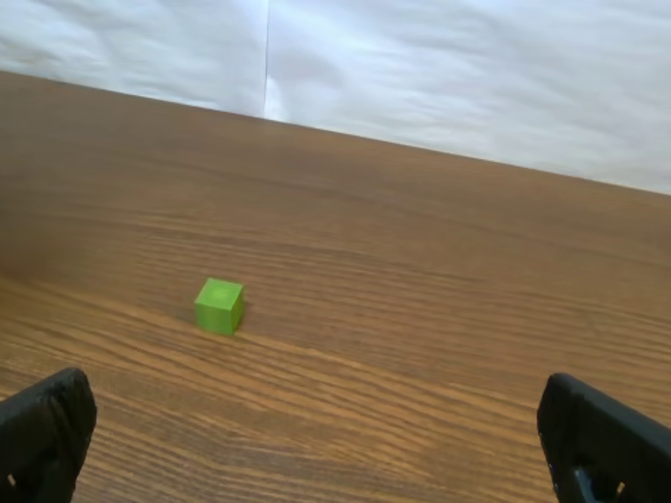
(1) At what distance from the camera does point (516, 66) appear? A rough figure will do. Write numbers in words.
Solution: fifty-five centimetres
(2) At what distance from the camera does point (31, 329) appear? A rough figure will do. Write numbers in words.
Solution: thirty centimetres
(3) At what distance from the camera does point (167, 76) appear? A rough figure will do. Write numbers in words.
Solution: sixty-four centimetres
(4) At what distance from the camera does point (298, 83) appear? A rough figure will do. Write numbers in words.
Solution: sixty-one centimetres
(5) At what distance from the camera does point (252, 113) appear? A rough figure will do. Write numbers in words.
Solution: sixty-five centimetres
(6) At what distance from the camera does point (369, 422) appear? A rough figure will do. Write numbers in words.
Solution: twenty-eight centimetres
(7) Camera distance of point (304, 453)? A rough figure will do. Write numbers in words.
Solution: twenty-six centimetres
